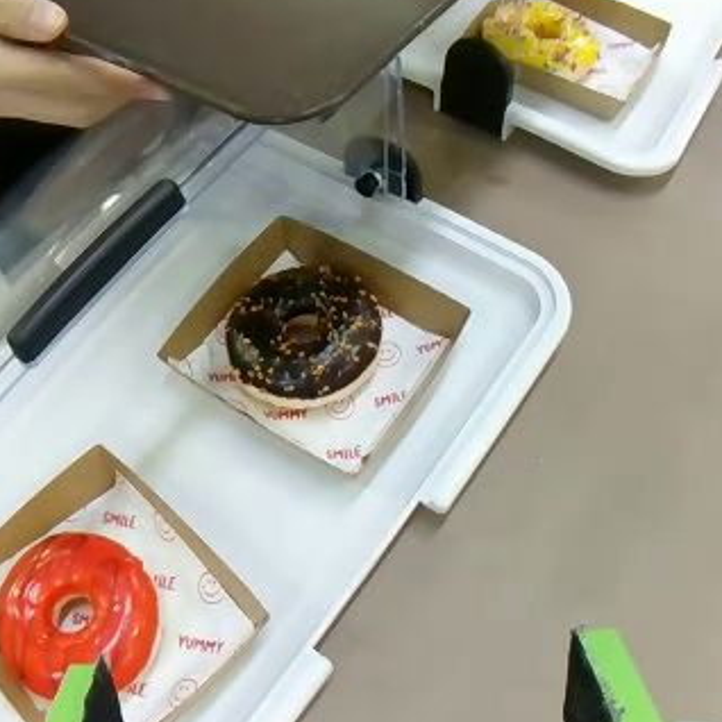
Q: On the screen, which way vertically is the chocolate donut seen at [303, 334] from the shallow brown cardboard carton seen at [94, 471]? Up or down?
A: up
Q: The chocolate donut seen at [303, 334] is the goal: which vertical direction on screen gets the red glazed donut seen at [64, 571] there?
A: up
Q: Going by the photo, to move the chocolate donut seen at [303, 334] to where the red glazed donut seen at [64, 571] is, would you go right or left?
A: left
Q: left or right: which way does the shallow brown cardboard carton seen at [94, 471] go to reach the chocolate donut seen at [303, 334]?
A: right
Q: is a 200 millimeters opening between the fingers too small for the chocolate donut seen at [303, 334]? (Y/N)
A: N
